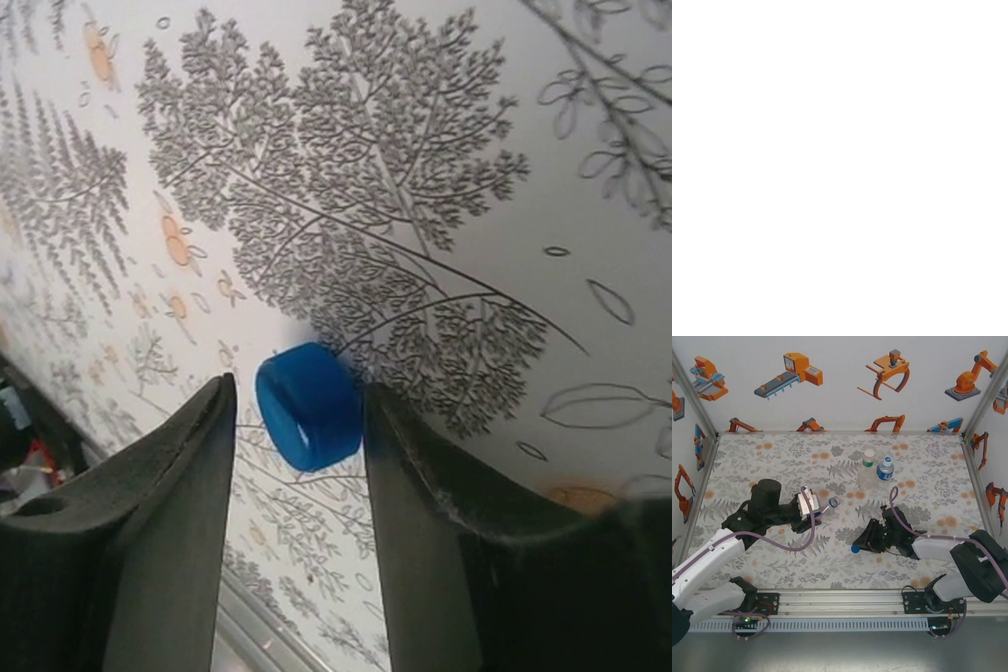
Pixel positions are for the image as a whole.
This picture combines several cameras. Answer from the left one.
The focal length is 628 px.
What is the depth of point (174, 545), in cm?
8.0
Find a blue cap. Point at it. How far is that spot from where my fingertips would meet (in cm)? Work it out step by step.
Where the fingertips would meet: pixel (299, 393), depth ≈ 14.9 cm
Blue cap: pixel (308, 405), depth ≈ 14.6 cm
Ahead = object depth − fingertip depth = 14.6 − 14.9 = -0.3 cm
Right of the fingertips ≈ 0.2 cm
Down from the fingertips ≈ 0.2 cm
Distance = √(ahead² + right² + down²) = √((-0.3)² + 0.2² + 0.2²) = 0.4 cm
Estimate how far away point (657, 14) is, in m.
0.077
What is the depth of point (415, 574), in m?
0.081
